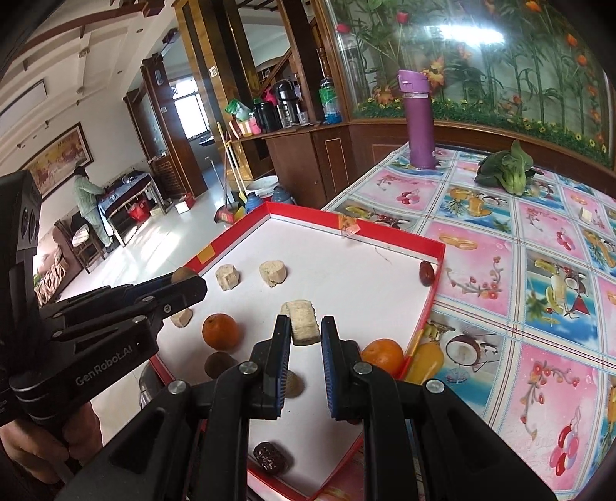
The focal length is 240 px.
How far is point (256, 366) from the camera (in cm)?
7.9
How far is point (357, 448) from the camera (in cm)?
10.6
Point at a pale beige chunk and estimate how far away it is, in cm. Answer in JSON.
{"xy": [272, 272], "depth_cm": 24.6}
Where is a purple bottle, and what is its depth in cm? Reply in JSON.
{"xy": [414, 84], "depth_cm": 33.9}
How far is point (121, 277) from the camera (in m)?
2.029
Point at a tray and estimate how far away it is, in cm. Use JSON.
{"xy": [362, 279], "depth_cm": 24.3}
